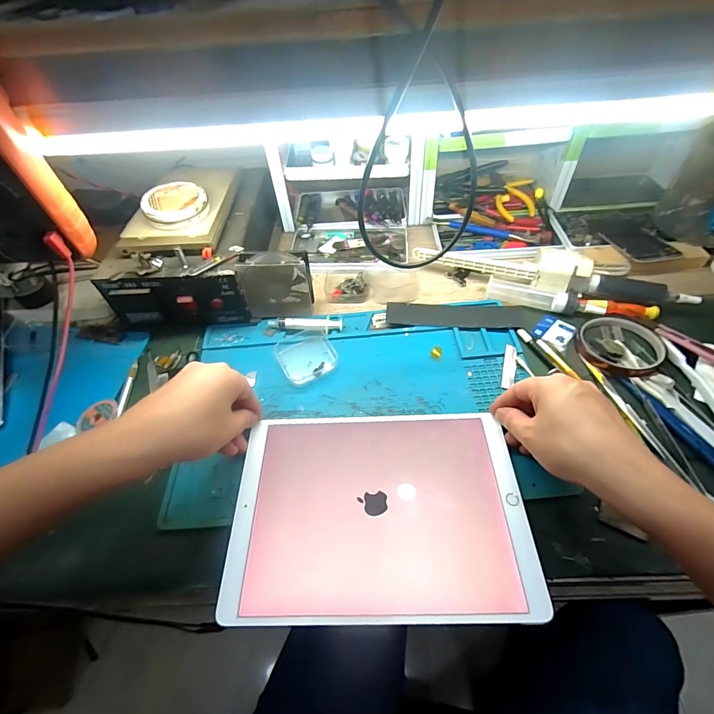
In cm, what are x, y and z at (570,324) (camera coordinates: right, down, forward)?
(26.1, -4.0, 45.2)

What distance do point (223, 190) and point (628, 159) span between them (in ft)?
2.23

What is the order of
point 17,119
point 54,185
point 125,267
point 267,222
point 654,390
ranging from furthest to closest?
point 267,222
point 125,267
point 654,390
point 54,185
point 17,119

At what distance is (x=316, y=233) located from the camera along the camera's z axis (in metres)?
0.60

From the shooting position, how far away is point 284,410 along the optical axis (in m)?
0.40

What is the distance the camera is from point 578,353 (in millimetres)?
420

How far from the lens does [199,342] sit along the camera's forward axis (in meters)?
0.46

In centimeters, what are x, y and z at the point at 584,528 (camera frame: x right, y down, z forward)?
(19.2, 14.4, 31.1)

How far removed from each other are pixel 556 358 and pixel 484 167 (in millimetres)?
368

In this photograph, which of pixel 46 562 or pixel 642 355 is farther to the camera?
pixel 642 355

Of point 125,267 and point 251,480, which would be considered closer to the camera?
point 251,480

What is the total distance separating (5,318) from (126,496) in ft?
1.06

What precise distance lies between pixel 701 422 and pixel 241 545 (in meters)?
0.44

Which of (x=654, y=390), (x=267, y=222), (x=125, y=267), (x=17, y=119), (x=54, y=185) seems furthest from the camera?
(x=267, y=222)

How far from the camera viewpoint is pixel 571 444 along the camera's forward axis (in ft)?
0.84

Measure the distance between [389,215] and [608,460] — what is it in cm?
46.9

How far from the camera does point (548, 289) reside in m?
0.46

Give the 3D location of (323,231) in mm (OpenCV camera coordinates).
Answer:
(-55, -203, 599)

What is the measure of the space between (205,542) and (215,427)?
11.4 cm

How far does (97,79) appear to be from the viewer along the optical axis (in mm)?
327

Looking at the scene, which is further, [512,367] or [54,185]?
[512,367]

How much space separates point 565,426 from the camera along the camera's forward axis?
0.27 metres

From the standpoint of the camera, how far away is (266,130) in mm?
491
